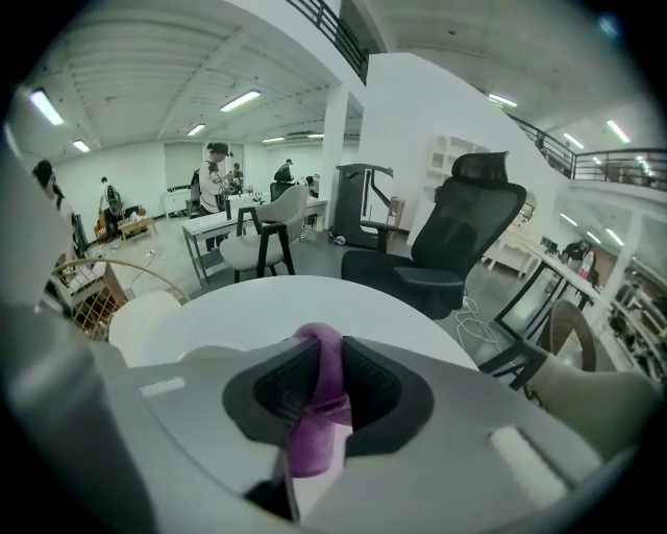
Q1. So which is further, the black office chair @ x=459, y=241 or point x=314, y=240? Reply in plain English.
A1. I'd go with point x=314, y=240.

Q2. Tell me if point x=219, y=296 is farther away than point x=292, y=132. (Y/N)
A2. N

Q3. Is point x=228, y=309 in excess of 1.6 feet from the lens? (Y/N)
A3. N

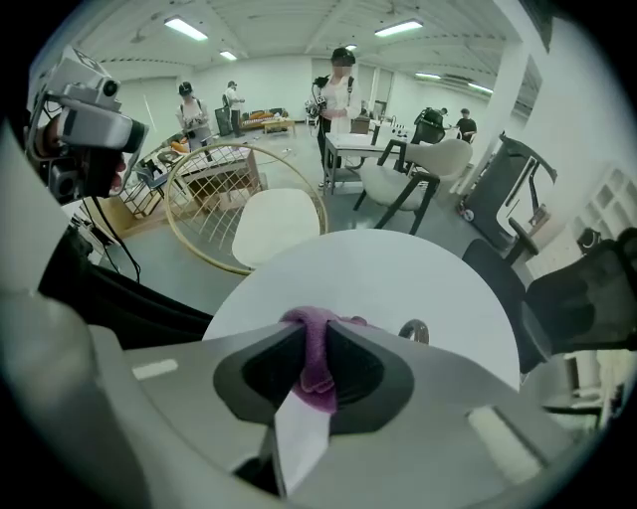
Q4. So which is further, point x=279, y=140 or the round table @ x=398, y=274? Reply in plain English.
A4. I'd go with point x=279, y=140.

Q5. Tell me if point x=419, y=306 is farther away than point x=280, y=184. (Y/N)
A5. N

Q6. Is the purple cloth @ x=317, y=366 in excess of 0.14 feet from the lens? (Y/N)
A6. Y

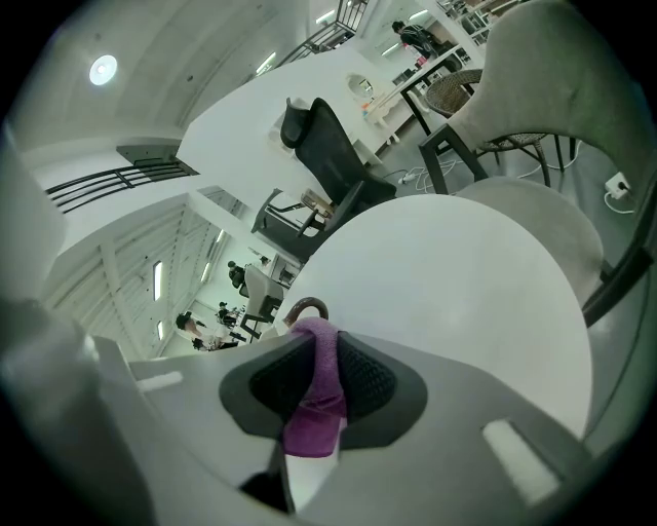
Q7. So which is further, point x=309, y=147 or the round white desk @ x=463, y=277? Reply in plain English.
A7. I'd go with point x=309, y=147.

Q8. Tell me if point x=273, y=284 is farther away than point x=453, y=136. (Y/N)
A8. Y

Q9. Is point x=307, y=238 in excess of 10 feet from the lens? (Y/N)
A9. N

